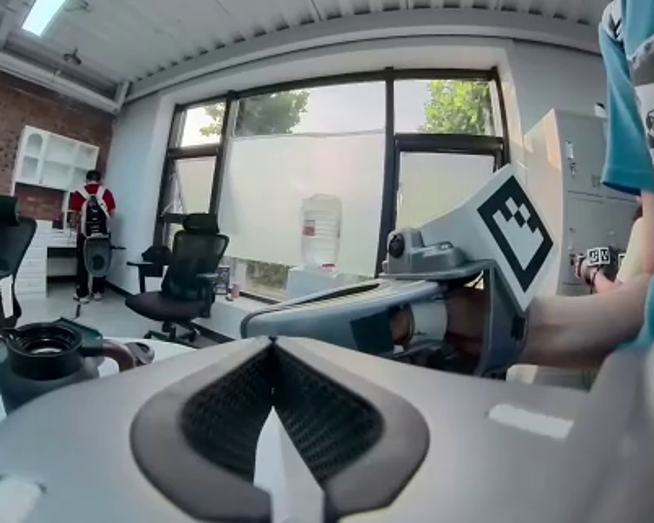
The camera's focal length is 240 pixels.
Q1. Find the distance between the spot at pixel (174, 204) and the spot at pixel (173, 171).
1: 0.4 metres 2: 0.3 metres 3: 0.2 metres
A1. 1

Q2. Estimate the true distance between the spot at pixel (296, 217) and the spot at pixel (235, 48).
1: 1.8 metres 2: 3.0 metres
A2. 1

Q3. Please verify whether the lens is less than 3 metres from the spot at pixel (401, 83).
1: No 2: Yes
A3. 2

Q4. What is the distance between the camera and the spot at pixel (72, 269)?
1: 2.2 metres 2: 0.9 metres 3: 1.4 metres 4: 3.4 metres
A4. 1

